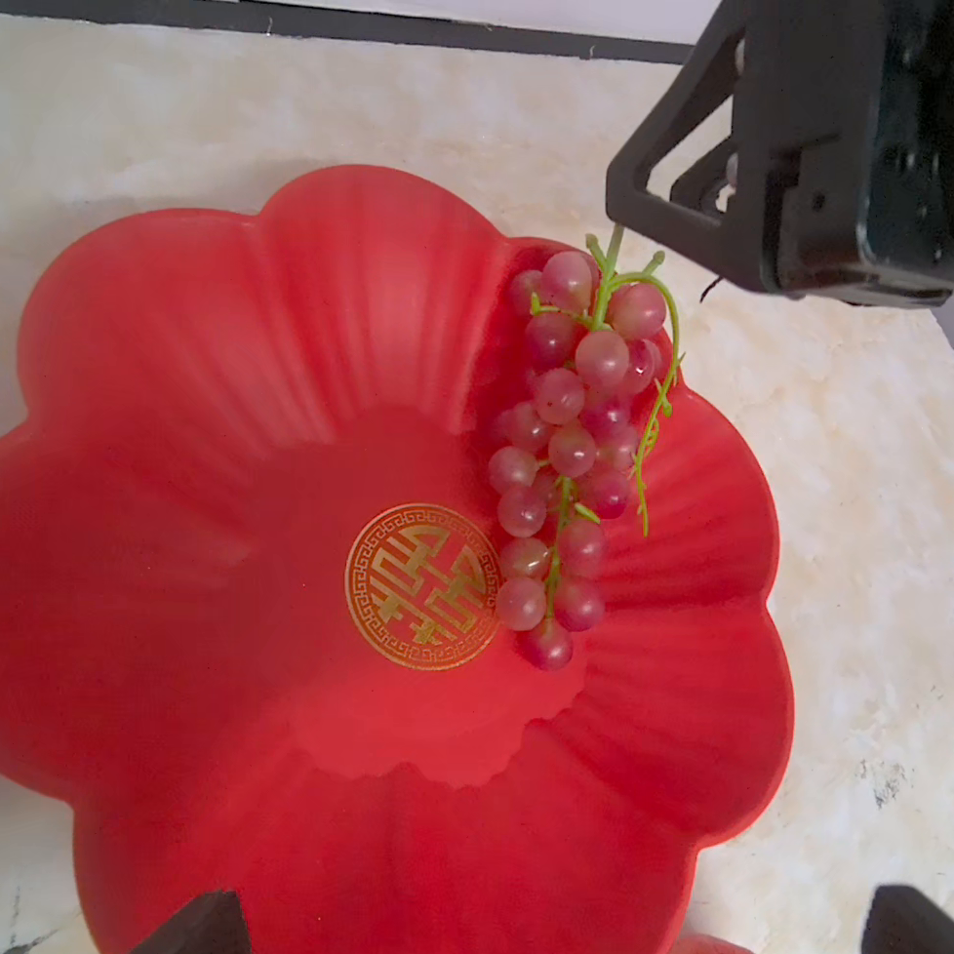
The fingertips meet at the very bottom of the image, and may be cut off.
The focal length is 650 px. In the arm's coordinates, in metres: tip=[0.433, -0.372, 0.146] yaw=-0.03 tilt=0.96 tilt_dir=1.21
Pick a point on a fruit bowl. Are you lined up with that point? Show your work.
Fruit bowl: at (173, 569)
Spot straight below the gripper: (394, 905)
Error right in the image ≈ -0.070 m
Error up in the image ≈ 0.086 m
Image right, in the arm's axes = (cos(yaw), sin(yaw)) = (cos(-0.03), sin(-0.03)) = (1.000, -0.030)
Image up, in the arm's axes = (-sin(yaw), cos(yaw)) = (0.030, 1.000)
Move = error right × image right + error up × image up = -0.070 × (1.000, -0.030) + 0.086 × (0.030, 1.000) = (-0.067, 0.088) m
New position = tip + move = (0.433, -0.372) + (-0.067, 0.088) = (0.366, -0.284) m
Distance to move = √((-0.067)² + 0.088²) = 0.111 m
Lined up (within 0.02 m)? 0.111 ≥ 0.02, so no
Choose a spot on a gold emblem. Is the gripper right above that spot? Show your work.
Gold emblem: at (424, 586)
Spot straight below the gripper: (394, 905)
Error right in the image ≈ 0.009 m
Error up in the image ≈ 0.096 m
Image right, in the arm's axes = (cos(yaw), sin(yaw)) = (cos(-0.03), sin(-0.03)) = (1.000, -0.030)
Image up, in the arm's axes = (-sin(yaw), cos(yaw)) = (0.030, 1.000)
Move = error right × image right + error up × image up = 0.009 × (1.000, -0.030) + 0.096 × (0.030, 1.000) = (0.012, 0.096) m
New position = tip + move = (0.433, -0.372) + (0.012, 0.096) = (0.445, -0.276) m
Distance to move = √(0.012² + 0.096²) = 0.097 m
Lined up (within 0.02 m)? 0.097 ≥ 0.02, so no
